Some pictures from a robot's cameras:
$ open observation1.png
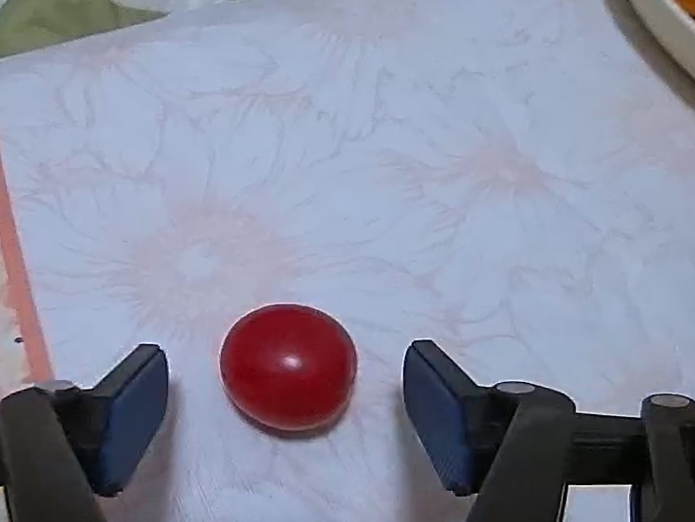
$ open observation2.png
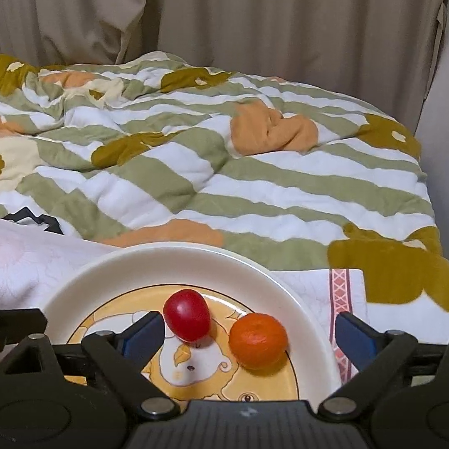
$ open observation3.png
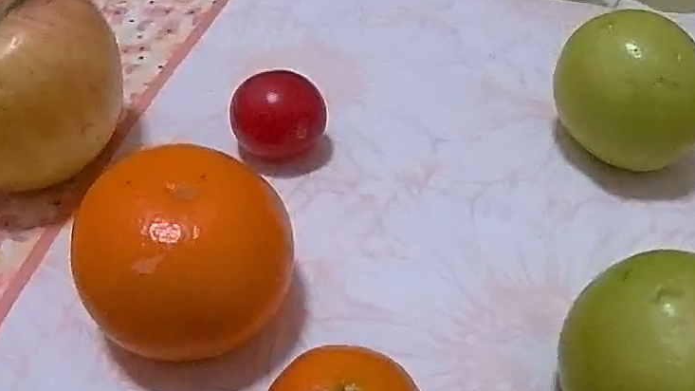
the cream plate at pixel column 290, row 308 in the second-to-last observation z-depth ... 197 mm
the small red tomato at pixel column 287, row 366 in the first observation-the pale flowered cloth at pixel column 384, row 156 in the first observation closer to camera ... the small red tomato
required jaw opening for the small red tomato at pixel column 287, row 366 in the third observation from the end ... 33 mm
